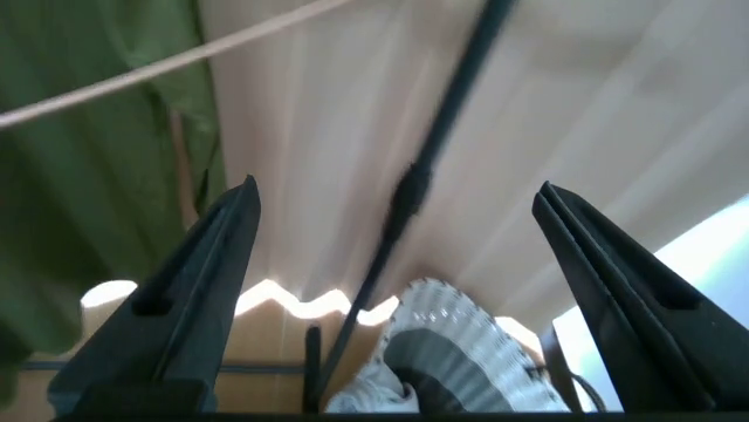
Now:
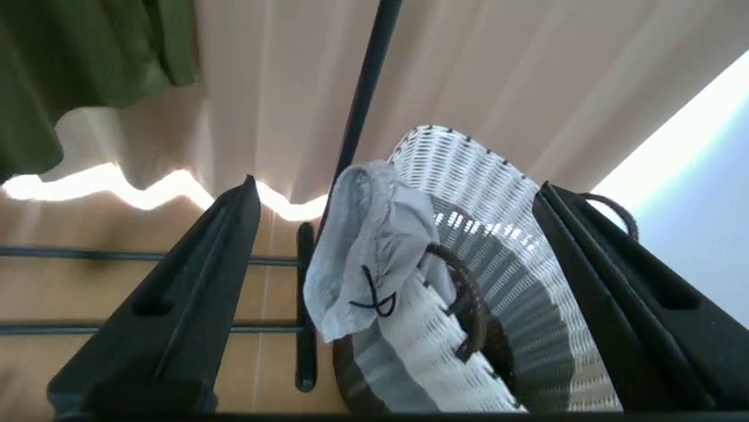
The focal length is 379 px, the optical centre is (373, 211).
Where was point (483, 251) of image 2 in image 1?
[471, 379]
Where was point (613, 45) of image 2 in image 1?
[597, 195]
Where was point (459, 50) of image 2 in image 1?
[454, 200]
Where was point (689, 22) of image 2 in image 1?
[665, 185]
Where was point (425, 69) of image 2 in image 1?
[424, 212]
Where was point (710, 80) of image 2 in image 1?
[689, 224]
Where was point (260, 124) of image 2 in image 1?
[275, 247]
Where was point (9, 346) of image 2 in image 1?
out of view
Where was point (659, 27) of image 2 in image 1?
[638, 187]
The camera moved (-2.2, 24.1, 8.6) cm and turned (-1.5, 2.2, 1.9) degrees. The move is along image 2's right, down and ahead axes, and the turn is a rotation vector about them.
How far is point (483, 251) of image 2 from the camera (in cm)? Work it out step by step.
Same point in image 1: (471, 379)
Lens distortion: small
Without the rotation = (471, 379) rotated by (1.5, -2.2, -1.9) degrees = (460, 363)
Parallax in y = 363 - 251 = 112 px
Pixels from centre = 363 - 211 = 152 px
Depth = (focal length * move down - pixels from centre * move ahead) / parallax = (379 * 24.1 - 152 * 8.6) / 112 = (9133.9 - 1307.2) / 112 = 7826.7 / 112 = 69.9 cm
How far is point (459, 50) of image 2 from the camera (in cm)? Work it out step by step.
Same point in image 1: (454, 200)
Lens distortion: small
Without the rotation = (454, 200) rotated by (1.5, -2.2, -1.9) degrees = (438, 188)
Parallax in y = 188 - 50 = 138 px
Pixels from centre = 188 - 211 = -23 px
Depth = (focal length * move down - pixels from centre * move ahead) / parallax = (379 * 24.1 - (-23) * 8.6) / 138 = (9133.9 - (-197.8)) / 138 = 9331.7 / 138 = 67.6 cm
